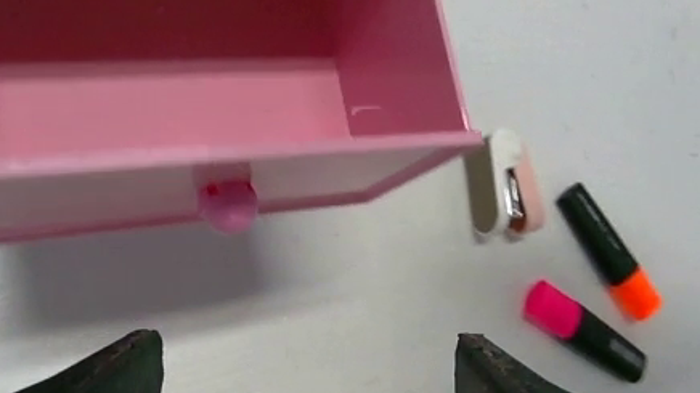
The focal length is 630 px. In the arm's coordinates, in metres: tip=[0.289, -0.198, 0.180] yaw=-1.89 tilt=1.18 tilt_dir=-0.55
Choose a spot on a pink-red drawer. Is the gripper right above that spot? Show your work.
Pink-red drawer: at (135, 52)
Where the gripper would land: (147, 384)
Offset right in the image ≈ -0.033 m
Offset up in the image ≈ 0.112 m
Image right, in the arm's axes = (cos(yaw), sin(yaw)) = (cos(-1.89), sin(-1.89)) = (-0.314, -0.949)
Image up, in the arm's axes = (-sin(yaw), cos(yaw)) = (0.949, -0.314)
Move = offset right × image right + offset up × image up = -0.033 × (-0.314, -0.949) + 0.112 × (0.949, -0.314) = (0.117, -0.004) m
Target = tip + move = (0.289, -0.198) + (0.117, -0.004) = (0.406, -0.202) m
Distance to move = √(0.117² + (-0.004)²) = 0.117 m
Lined up (within 0.02 m)? 0.117 ≥ 0.02, so no
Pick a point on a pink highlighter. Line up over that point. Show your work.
Pink highlighter: at (553, 310)
Where the gripper would land: (147, 384)
Offset right in the image ≈ 0.243 m
Offset up in the image ≈ 0.053 m
Image right, in the arm's axes = (cos(yaw), sin(yaw)) = (cos(-1.89), sin(-1.89)) = (-0.314, -0.949)
Image up, in the arm's axes = (-sin(yaw), cos(yaw)) = (0.949, -0.314)
Move = offset right × image right + offset up × image up = 0.243 × (-0.314, -0.949) + 0.053 × (0.949, -0.314) = (-0.026, -0.247) m
Target = tip + move = (0.289, -0.198) + (-0.026, -0.247) = (0.263, -0.445) m
Distance to move = √((-0.026)² + (-0.247)²) = 0.248 m
Lined up before the move (within 0.02 m)? 0.248 ≥ 0.02, so no
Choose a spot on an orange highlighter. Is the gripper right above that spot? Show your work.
Orange highlighter: at (631, 286)
Where the gripper would land: (147, 384)
Offset right in the image ≈ 0.318 m
Offset up in the image ≈ 0.076 m
Image right, in the arm's axes = (cos(yaw), sin(yaw)) = (cos(-1.89), sin(-1.89)) = (-0.314, -0.949)
Image up, in the arm's axes = (-sin(yaw), cos(yaw)) = (0.949, -0.314)
Move = offset right × image right + offset up × image up = 0.318 × (-0.314, -0.949) + 0.076 × (0.949, -0.314) = (-0.028, -0.326) m
Target = tip + move = (0.289, -0.198) + (-0.028, -0.326) = (0.261, -0.524) m
Distance to move = √((-0.028)² + (-0.326)²) = 0.327 m
Lined up (within 0.02 m)? 0.327 ≥ 0.02, so no
